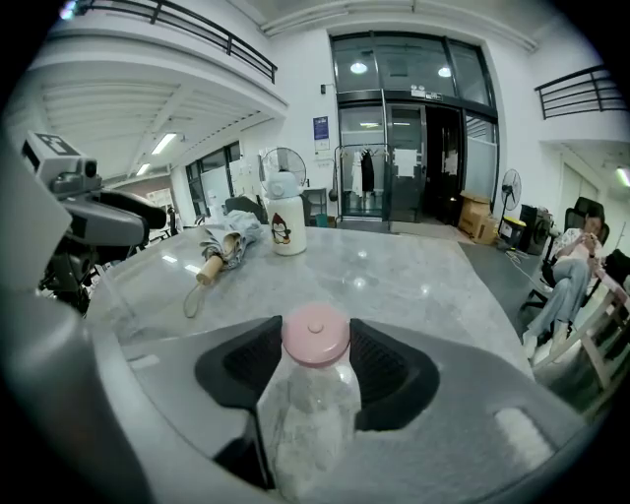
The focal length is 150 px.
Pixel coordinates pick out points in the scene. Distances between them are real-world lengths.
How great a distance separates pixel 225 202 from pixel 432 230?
10.907 feet

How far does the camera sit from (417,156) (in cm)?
227.3

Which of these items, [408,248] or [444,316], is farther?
[408,248]

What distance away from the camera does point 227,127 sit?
2.91 meters

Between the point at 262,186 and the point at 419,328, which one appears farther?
the point at 262,186

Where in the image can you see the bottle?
[313,394]

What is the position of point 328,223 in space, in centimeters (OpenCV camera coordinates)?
(26.9, -47.7, 304.2)

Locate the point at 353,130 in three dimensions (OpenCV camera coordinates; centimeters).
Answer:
(77.9, -235.7, 249.8)

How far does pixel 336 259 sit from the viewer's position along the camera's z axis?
1.028ft

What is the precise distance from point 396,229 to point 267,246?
2702 mm

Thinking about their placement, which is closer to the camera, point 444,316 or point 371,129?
point 444,316

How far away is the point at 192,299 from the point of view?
214 millimetres

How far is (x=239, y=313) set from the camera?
0.19 meters

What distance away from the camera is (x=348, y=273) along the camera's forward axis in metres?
0.27

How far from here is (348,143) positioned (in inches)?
103.71

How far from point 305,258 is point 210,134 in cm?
508.0

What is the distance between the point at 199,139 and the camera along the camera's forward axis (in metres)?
3.06

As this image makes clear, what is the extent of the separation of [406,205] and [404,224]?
0.43 meters
